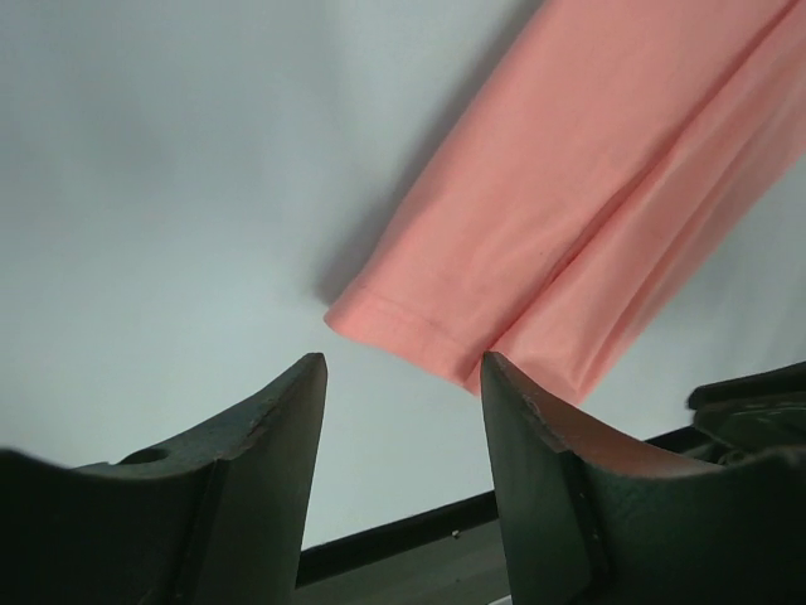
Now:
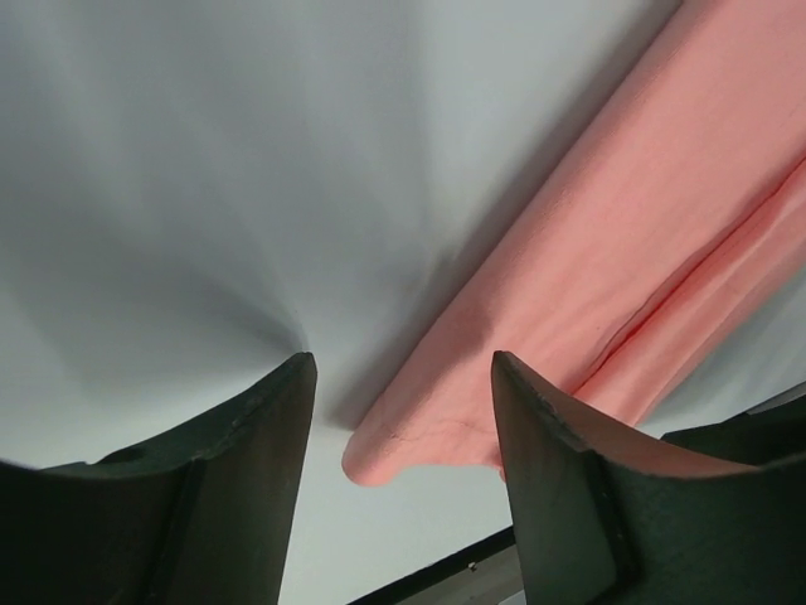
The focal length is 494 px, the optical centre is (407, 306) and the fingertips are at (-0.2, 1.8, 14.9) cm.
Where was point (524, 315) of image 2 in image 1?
[473, 222]
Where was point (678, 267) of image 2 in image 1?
[603, 203]
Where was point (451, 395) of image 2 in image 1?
[415, 283]
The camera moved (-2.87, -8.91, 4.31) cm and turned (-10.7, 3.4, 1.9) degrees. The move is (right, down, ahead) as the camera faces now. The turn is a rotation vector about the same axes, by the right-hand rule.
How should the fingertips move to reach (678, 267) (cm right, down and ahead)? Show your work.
Match in image 1: (603, 203)
Lens distortion: small
With the camera's turn undone = (603, 203) rotated by (10.7, -3.4, -1.9) degrees = (575, 99)
Disparity in y = 99 − 267 = -168 px
Pixels from centre = 99 − 306 = -207 px
Depth = (focal length × move down − pixels from centre × move ahead) / disparity = (494 × (-8.91) − (-207) × 4.31) / (-168) = (-4401.54 − (-892.17)) / (-168) = -3509.37 / (-168) = 20.9 cm
Right of the camera = (x − centre x) × depth / focal length = (678 − 407) × 20.9 / 494 = 11.5 cm
Down from the camera = (y − centre y) × depth / focal length = (267 − 306) × 20.9 / 494 = -1.6 cm
Offset = (right, down, depth) − fingertips = (11.5, -1.6, 20.9) − (-0.2, 1.8, 14.9) = (11.7, -3.4, 6.0) cm
Between the fingers? no
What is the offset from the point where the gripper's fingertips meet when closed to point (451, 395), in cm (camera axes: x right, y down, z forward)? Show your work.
Match in image 1: (415, 283)
Lens distortion: small
With the camera's turn undone = (415, 283) rotated by (10.7, -3.4, -1.9) degrees = (383, 189)
Disparity in y = 189 − 395 = -206 px
Pixels from centre = 189 − 306 = -117 px
Depth = (focal length × move down − pixels from centre × move ahead) / disparity = (494 × (-8.91) − (-117) × 4.31) / (-206) = (-4401.54 − (-504.27)) / (-206) = -3897.27 / (-206) = 18.9 cm
Right of the camera = (x − centre x) × depth / focal length = (451 − 407) × 18.9 / 494 = 1.7 cm
Down from the camera = (y − centre y) × depth / focal length = (395 − 306) × 18.9 / 494 = 3.4 cm
Offset = (right, down, depth) − fingertips = (1.7, 3.4, 18.9) − (-0.2, 1.8, 14.9) = (1.9, 1.6, 4.0) cm
Between the fingers? no
